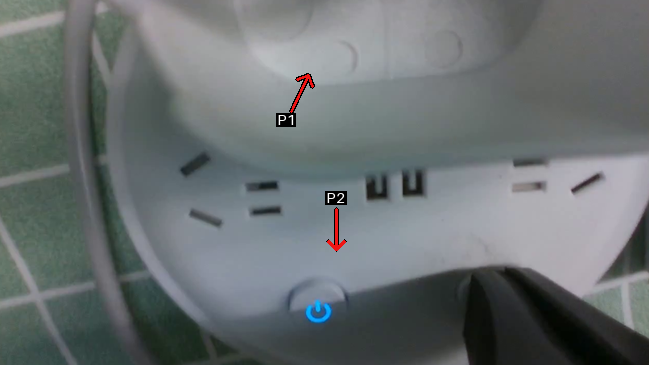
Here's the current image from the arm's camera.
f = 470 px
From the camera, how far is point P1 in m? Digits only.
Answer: 0.103
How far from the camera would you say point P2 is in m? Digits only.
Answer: 0.117
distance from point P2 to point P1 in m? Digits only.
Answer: 0.043
